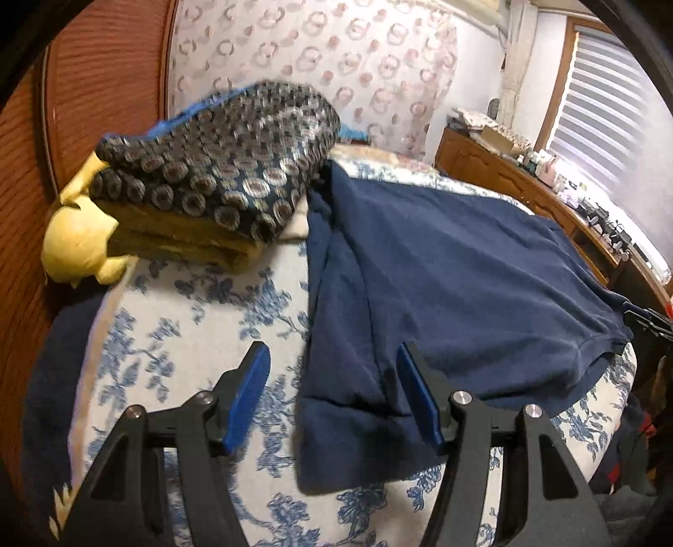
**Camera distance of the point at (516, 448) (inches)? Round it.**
around 2in

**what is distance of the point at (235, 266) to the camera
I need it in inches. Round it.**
around 7in

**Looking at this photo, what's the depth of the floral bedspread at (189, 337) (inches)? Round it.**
around 5in

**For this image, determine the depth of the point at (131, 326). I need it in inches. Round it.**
around 5in

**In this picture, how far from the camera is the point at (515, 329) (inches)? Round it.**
around 7in

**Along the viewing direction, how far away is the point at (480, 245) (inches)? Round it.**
around 10in

